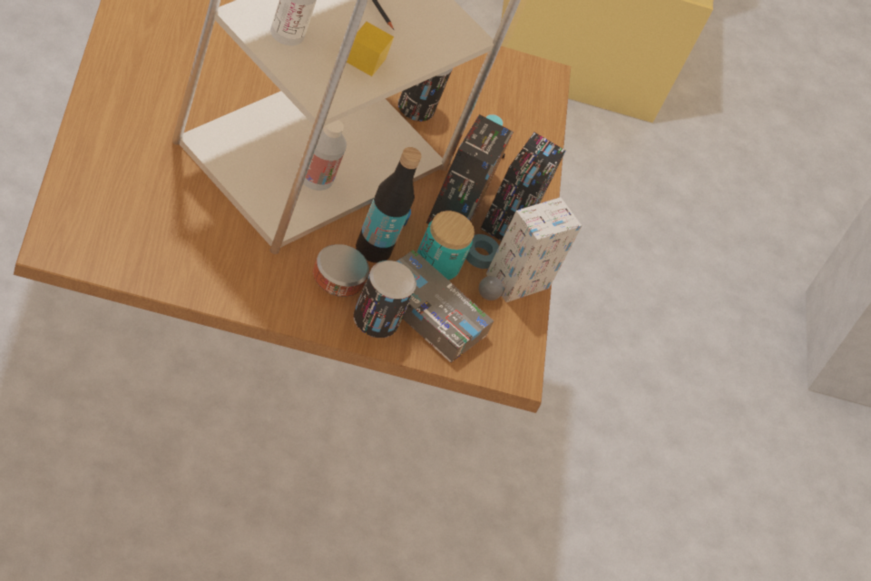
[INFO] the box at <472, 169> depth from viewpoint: 3.2 m
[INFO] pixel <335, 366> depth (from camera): 4.2 m
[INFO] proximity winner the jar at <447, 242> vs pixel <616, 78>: The jar at <447, 242>
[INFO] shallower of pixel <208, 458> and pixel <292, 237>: Pixel <292, 237>
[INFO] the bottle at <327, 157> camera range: 3.2 m
